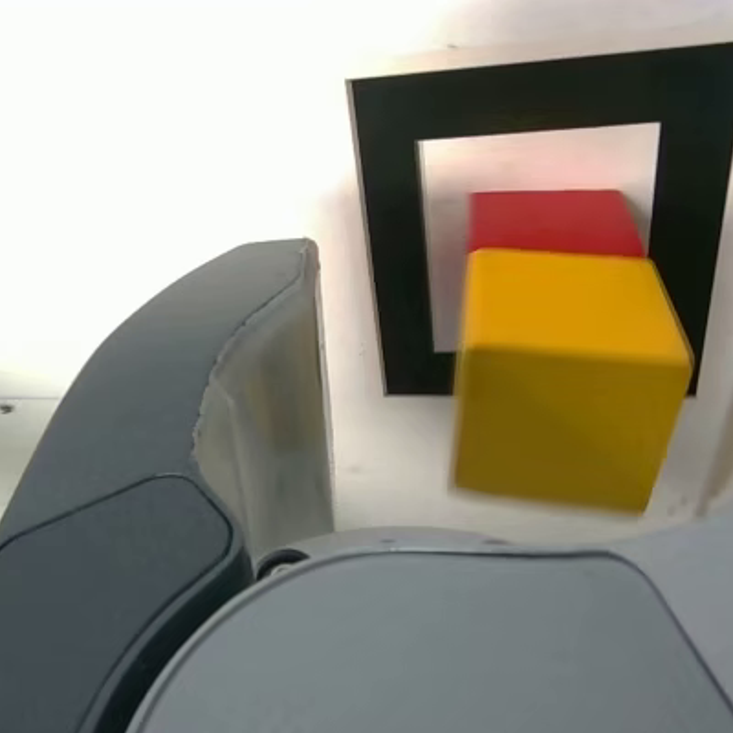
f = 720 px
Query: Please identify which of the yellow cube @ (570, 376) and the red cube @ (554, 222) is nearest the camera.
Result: The yellow cube
